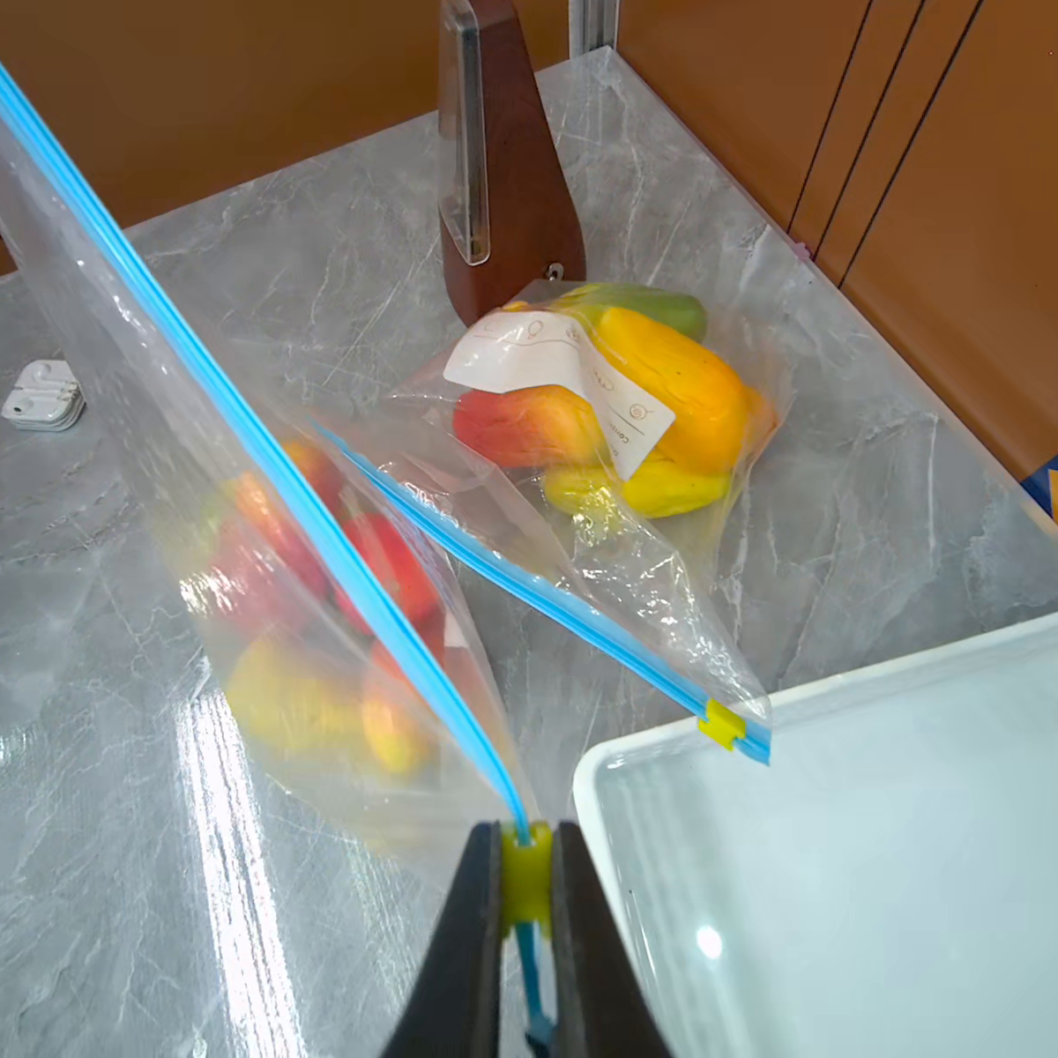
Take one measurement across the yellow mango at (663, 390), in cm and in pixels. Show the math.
Real span ≈ 9.5 cm
Endpoints: (607, 357), (747, 439)
Span in pixels = √((747 − 607)² + (439 − 357)²) = 162 px
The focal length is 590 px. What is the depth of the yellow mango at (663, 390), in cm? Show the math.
Depth = focal length × real span / span in pixels = 590 × 9.5 / 162 = 34.6 cm
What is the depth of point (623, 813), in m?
0.344
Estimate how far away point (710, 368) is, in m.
0.350
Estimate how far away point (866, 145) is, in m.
0.442
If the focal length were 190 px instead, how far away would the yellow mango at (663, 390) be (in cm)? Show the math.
Depth = focal length × real span / span in pixels = 190 × 9.5 / 162 = 11.1 cm
